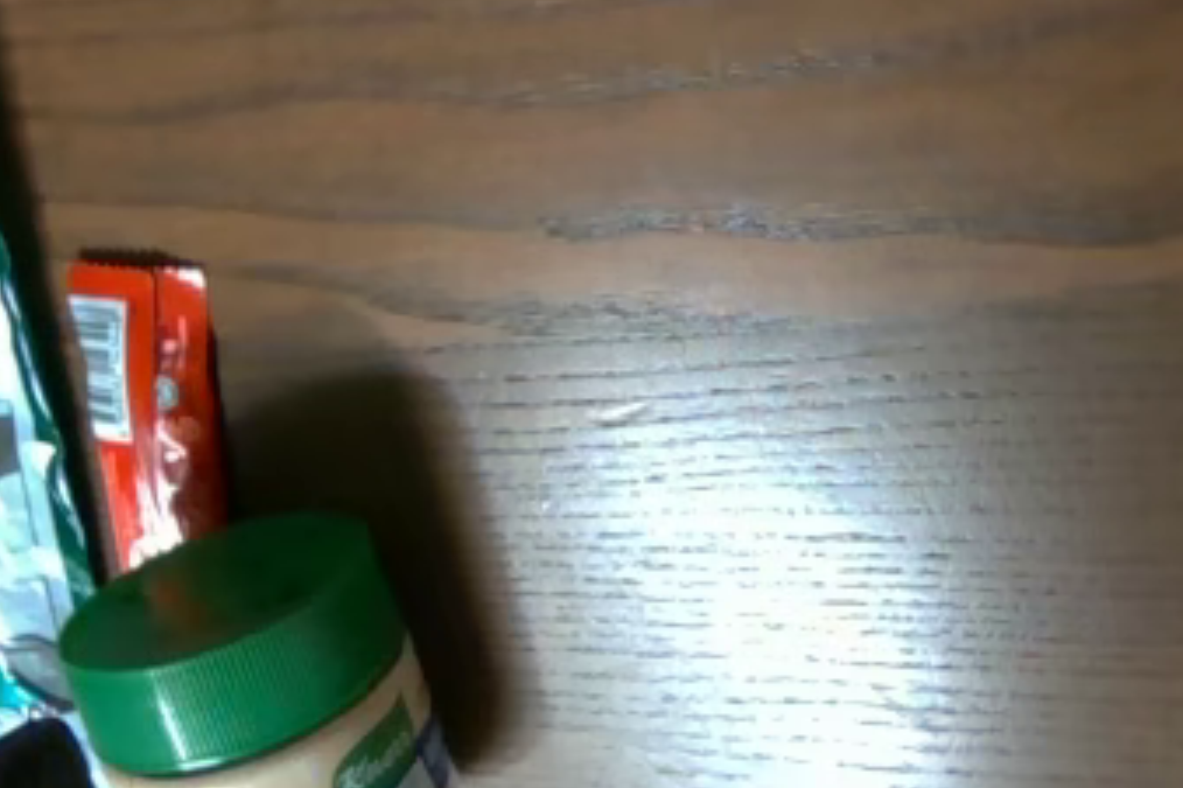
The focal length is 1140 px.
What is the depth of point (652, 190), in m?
0.22
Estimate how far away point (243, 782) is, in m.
0.21
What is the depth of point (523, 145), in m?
0.22
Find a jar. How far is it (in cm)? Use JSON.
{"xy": [239, 653], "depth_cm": 21.1}
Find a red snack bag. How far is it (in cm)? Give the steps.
Location: (138, 299)
Endpoints: (87, 419), (215, 398)
Apparent size = sqrt((215 - 87)^2 + (419 - 398)^2) = 130 px
Physical size ≈ 3.1 cm
Depth = focal length * physical size / apparent size = 1140 * 3.1 / 130 = 27.2 cm
